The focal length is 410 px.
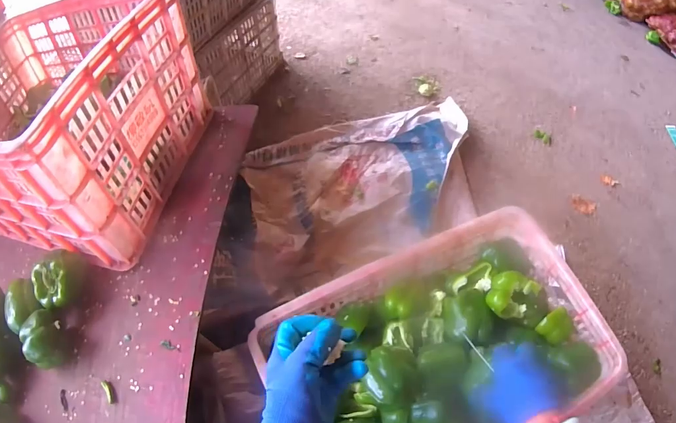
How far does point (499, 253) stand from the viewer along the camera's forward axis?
707 mm

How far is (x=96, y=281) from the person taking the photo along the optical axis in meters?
0.538

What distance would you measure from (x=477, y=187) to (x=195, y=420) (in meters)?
0.879

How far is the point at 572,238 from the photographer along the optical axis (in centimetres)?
93.9

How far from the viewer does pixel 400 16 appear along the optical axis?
151.2 cm

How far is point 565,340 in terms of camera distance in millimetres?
598

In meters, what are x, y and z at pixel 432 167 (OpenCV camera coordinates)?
(0.245, -0.118, 1.051)

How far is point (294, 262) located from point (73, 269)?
49.5 cm

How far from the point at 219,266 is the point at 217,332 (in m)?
0.158

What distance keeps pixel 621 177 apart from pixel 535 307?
0.761m

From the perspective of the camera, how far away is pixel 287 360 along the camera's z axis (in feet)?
1.181

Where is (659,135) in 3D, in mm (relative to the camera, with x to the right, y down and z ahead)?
(1173, -331, 1159)

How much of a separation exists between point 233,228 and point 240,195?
0.266ft

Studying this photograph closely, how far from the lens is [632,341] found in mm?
767

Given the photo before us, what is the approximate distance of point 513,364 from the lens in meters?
0.472

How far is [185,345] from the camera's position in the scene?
1.580 feet

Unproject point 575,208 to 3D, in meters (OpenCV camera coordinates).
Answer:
(0.647, -0.021, 0.986)

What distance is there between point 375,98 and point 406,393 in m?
0.922
